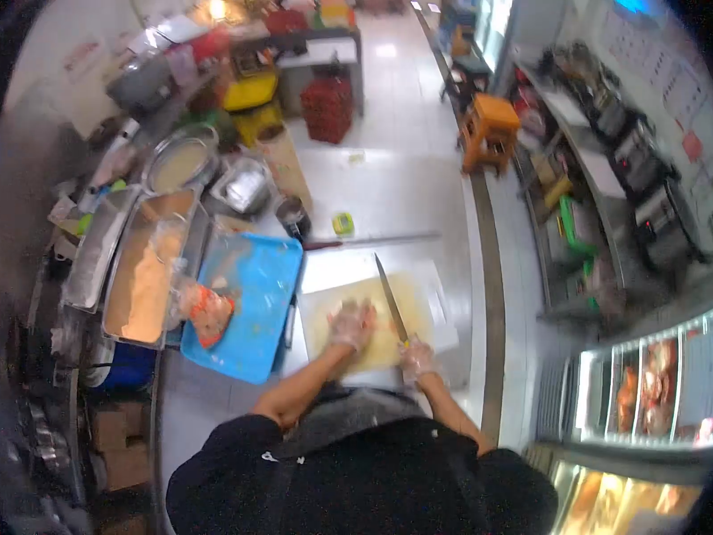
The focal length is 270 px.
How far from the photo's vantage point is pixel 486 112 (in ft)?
4.556

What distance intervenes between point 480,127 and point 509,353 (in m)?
1.536

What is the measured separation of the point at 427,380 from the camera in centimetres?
52.6

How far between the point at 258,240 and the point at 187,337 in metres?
0.350

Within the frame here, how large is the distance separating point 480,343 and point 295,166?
133.3cm

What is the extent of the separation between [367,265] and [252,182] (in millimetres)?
447

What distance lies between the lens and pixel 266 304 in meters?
0.694

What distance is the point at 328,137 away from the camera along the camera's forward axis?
1.926m

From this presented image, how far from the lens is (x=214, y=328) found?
0.651 meters

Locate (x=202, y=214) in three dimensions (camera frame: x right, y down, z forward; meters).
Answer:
(-0.498, -0.175, 0.775)

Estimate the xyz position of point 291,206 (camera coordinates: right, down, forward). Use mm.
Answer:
(-180, -171, 738)

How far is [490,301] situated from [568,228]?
679mm

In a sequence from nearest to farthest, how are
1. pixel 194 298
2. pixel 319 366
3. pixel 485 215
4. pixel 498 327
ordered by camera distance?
pixel 319 366 → pixel 194 298 → pixel 498 327 → pixel 485 215

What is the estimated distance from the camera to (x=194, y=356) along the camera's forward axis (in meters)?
0.625

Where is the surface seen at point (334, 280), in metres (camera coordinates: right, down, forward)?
(-0.060, 0.037, 0.749)

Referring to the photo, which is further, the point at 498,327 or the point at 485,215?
the point at 485,215

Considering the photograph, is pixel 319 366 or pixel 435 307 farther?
pixel 435 307

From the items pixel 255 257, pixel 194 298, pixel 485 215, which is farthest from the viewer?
pixel 485 215

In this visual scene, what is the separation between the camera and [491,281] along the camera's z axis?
1566mm

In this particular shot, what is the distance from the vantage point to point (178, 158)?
82.6cm

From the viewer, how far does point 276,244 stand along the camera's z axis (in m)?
0.747

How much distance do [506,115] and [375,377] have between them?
1.777 m
